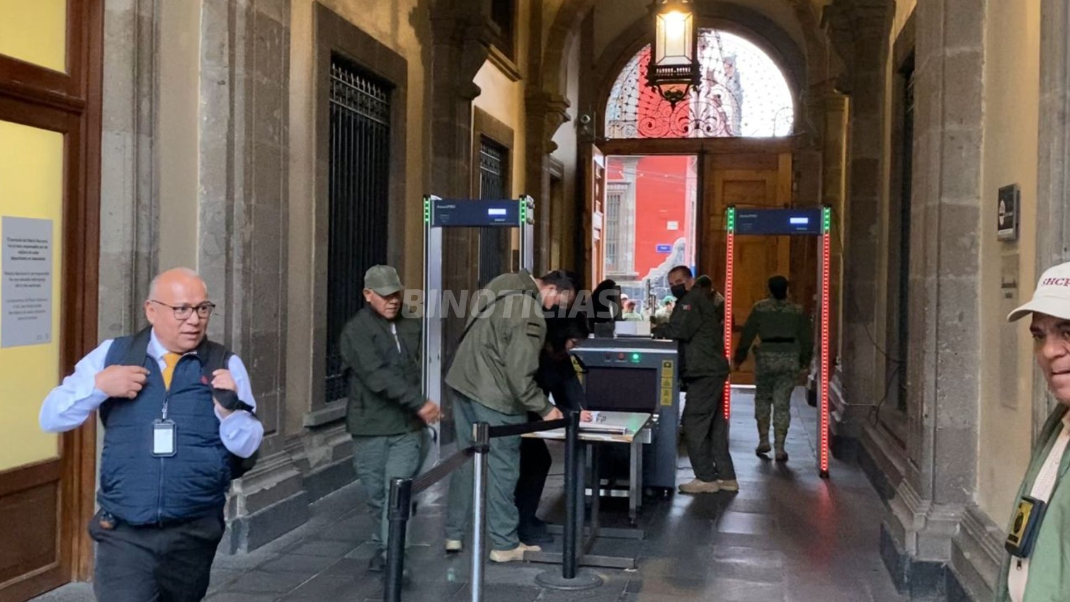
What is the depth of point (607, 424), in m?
5.715
